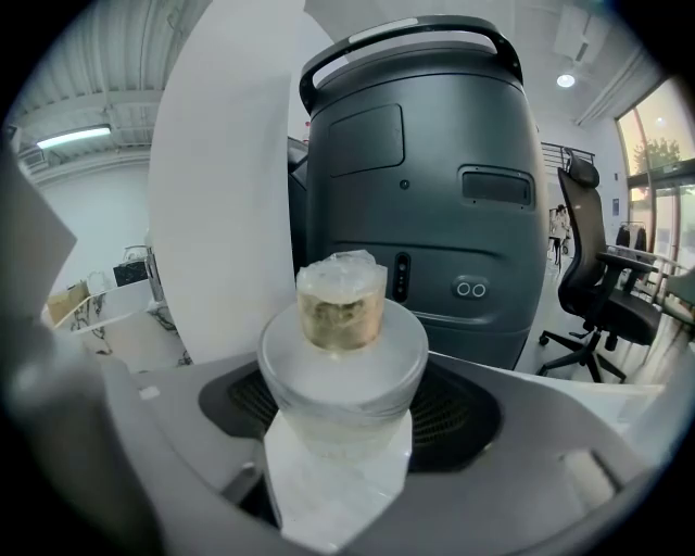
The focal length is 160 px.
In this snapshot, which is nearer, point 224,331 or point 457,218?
point 457,218

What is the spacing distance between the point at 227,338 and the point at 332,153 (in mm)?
411

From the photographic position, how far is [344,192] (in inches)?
11.79

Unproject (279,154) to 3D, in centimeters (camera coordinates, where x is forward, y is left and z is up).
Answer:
(26.8, 13.5, 23.7)

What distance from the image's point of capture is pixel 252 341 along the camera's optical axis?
288mm

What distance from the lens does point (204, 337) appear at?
0.698ft

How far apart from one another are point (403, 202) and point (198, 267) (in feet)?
1.116

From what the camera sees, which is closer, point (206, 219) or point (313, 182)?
point (206, 219)

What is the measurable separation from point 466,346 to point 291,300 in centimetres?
36.6

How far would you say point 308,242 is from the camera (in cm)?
38.5

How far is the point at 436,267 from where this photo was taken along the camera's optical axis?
24.8cm

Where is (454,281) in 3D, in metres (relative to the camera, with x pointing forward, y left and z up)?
(0.238, -0.172, -0.011)

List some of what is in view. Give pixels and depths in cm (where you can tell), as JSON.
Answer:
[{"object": "office chair", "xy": [597, 273]}, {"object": "bottle", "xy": [342, 317]}, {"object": "dark grey machine", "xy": [434, 186], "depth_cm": 21.7}]

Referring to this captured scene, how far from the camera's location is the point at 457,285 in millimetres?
236

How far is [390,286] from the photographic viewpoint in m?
0.295

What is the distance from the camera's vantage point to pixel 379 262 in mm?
295

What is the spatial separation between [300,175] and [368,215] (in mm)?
512

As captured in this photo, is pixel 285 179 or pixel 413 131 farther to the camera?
pixel 285 179
